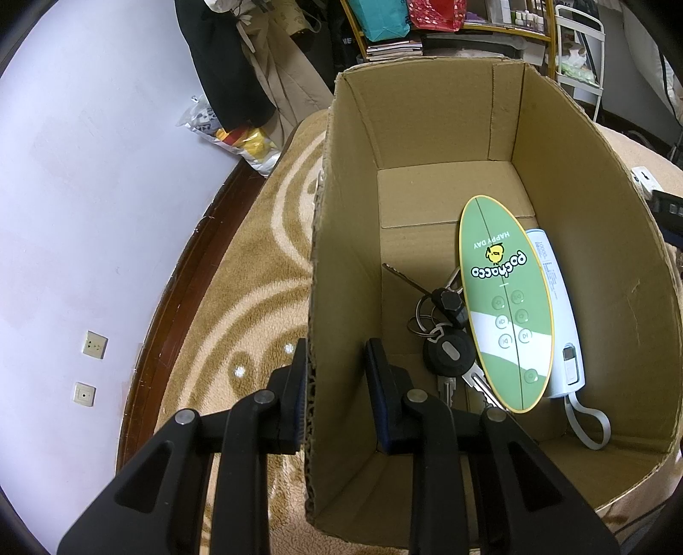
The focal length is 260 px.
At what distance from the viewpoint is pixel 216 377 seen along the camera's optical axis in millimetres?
222

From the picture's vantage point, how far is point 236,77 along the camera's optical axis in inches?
23.97

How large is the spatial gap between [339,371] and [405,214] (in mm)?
156

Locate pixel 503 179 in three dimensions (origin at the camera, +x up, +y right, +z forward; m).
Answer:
(0.090, 0.151, 0.192)

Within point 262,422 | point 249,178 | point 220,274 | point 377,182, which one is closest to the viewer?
point 262,422

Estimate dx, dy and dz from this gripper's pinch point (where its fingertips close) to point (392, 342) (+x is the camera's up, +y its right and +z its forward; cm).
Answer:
(-0.8, 3.8, 4.1)

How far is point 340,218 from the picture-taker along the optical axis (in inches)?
4.40

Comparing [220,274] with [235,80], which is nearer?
[220,274]

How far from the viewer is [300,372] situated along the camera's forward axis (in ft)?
0.293

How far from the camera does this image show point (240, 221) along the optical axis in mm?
1091

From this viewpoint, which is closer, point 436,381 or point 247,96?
point 436,381

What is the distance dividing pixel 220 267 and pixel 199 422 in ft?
0.843

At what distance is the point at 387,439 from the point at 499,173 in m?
0.237

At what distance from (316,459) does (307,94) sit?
1017 millimetres

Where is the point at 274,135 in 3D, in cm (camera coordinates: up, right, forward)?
(53.9, -23.6, 86.4)

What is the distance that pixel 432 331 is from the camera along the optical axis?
0.160 m

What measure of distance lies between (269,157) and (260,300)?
0.879 m

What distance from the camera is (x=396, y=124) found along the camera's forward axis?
7.25 inches

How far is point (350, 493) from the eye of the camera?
84 millimetres

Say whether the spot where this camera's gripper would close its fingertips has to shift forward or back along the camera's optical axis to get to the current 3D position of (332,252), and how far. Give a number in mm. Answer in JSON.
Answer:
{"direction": "back", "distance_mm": 33}

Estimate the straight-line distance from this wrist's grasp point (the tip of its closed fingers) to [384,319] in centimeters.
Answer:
6.0

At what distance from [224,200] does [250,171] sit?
19.6cm

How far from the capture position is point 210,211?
3.302 ft

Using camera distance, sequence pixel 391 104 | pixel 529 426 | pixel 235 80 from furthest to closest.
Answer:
pixel 235 80 > pixel 391 104 > pixel 529 426

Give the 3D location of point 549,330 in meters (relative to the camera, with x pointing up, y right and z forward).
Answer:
(-0.031, 0.130, 0.120)

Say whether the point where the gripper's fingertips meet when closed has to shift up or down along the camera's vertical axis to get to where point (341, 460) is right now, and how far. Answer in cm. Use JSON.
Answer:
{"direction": "down", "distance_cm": 3.3}

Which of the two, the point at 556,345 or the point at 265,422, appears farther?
the point at 556,345
